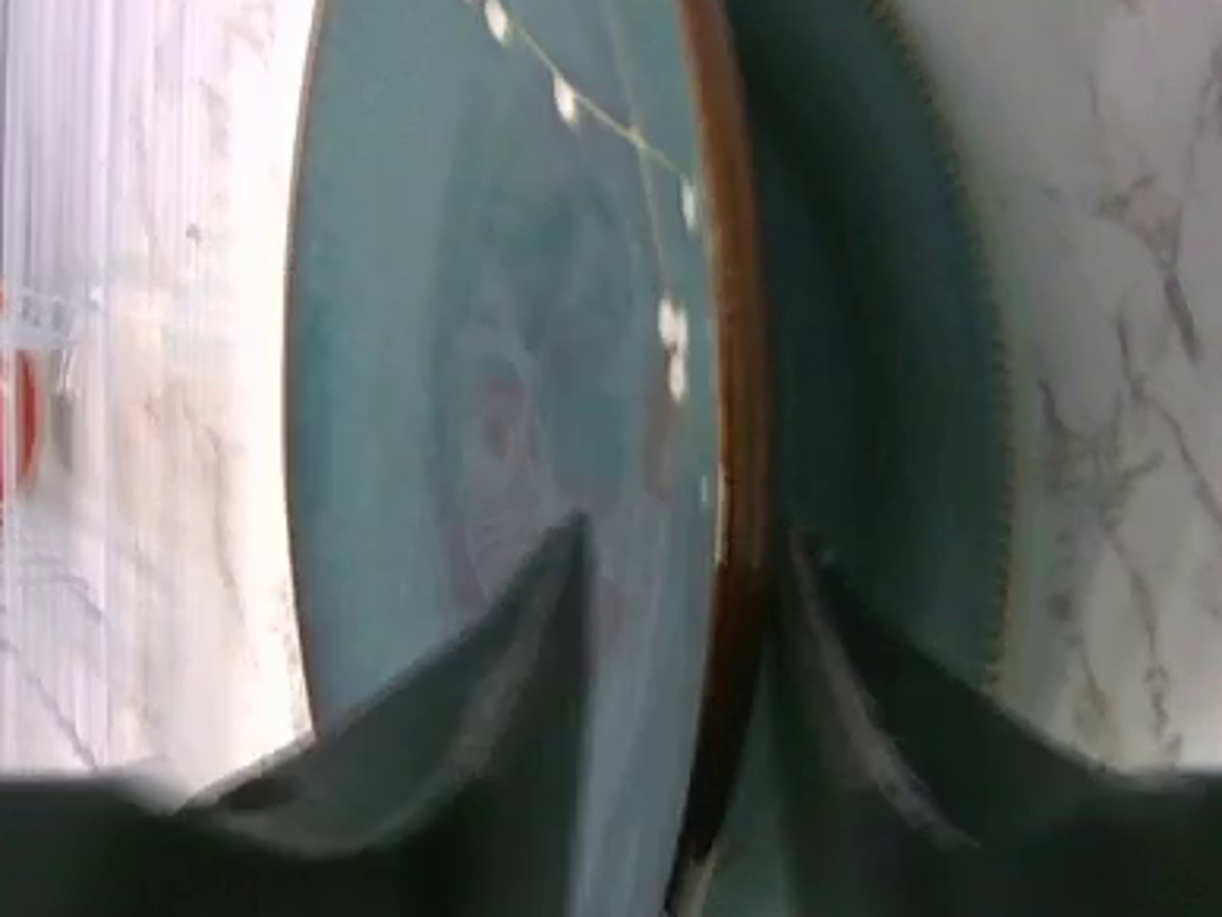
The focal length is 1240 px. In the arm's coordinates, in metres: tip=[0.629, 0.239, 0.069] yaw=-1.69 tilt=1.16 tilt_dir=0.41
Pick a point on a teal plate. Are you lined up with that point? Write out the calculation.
Teal plate: at (886, 341)
Going straight down, the gripper lands at: (934, 529)
Gap right in the image ~ 0.008 m (as if seen from straight overhead; perspective puts the point's pixel left of the landing spot)
Gap up in the image ~ 0.026 m
Image right, in the arm's axes = (cos(yaw), sin(yaw)) = (cos(-1.69), sin(-1.69)) = (-0.119, -0.993)
Image up, in the arm's axes = (-sin(yaw), cos(yaw)) = (0.993, -0.119)
Move = gap right * image right + gap up * image up = 0.008 * (-0.119, -0.993) + 0.026 * (0.993, -0.119) = (0.025, -0.011) m
New position = tip + move = (0.629, 0.239) + (0.025, -0.011) = (0.654, 0.228) m
Distance to move = sqrt(0.025**2 + (-0.011)**2) = 0.027 m
Lined up (within 0.02 m)? 0.027 >= 0.02, so no
